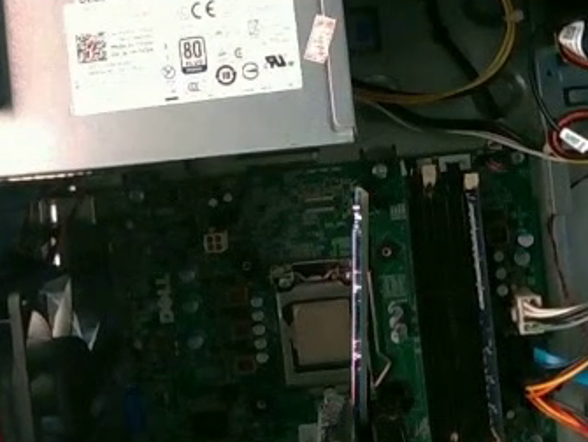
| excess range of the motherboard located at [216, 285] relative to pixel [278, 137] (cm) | 15.0 |
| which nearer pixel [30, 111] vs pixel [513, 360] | pixel [30, 111] |
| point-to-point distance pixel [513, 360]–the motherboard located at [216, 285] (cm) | 16.0 |
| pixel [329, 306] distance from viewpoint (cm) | 37.1 |
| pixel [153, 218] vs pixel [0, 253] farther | pixel [153, 218] |
